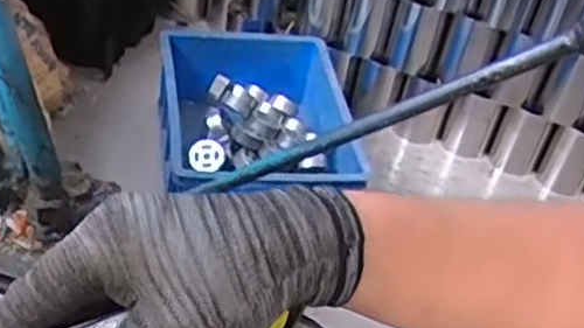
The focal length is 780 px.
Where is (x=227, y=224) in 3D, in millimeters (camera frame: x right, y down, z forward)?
(-29, 27, 340)

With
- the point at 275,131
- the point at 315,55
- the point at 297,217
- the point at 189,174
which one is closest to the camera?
the point at 297,217

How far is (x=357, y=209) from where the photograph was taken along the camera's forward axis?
0.366 meters

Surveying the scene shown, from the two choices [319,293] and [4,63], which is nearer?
[319,293]

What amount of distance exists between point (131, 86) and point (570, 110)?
2.509ft

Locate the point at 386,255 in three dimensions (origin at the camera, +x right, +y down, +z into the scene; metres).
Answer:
(0.043, 0.043, 0.366)

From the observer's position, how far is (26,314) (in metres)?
0.324

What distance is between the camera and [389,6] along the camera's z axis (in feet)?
4.695

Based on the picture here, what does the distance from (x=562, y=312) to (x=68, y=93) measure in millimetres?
1188

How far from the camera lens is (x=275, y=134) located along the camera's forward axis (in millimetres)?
1245

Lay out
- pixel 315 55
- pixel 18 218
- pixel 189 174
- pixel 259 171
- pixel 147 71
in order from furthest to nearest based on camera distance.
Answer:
pixel 147 71 → pixel 315 55 → pixel 189 174 → pixel 18 218 → pixel 259 171

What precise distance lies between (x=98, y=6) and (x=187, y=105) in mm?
243

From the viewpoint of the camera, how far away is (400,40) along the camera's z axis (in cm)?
153.1

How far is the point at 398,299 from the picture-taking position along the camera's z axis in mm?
373

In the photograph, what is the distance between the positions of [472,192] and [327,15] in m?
0.430

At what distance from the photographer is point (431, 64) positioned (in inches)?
57.37

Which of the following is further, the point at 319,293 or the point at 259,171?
the point at 259,171

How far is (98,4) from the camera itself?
1425 millimetres

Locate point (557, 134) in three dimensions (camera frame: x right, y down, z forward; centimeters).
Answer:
(45.1, -4.8, 138.1)

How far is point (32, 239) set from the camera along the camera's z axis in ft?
2.135

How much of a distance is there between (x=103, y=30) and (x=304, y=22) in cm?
39.3

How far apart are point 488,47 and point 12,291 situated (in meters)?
1.207

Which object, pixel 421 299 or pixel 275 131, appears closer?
pixel 421 299
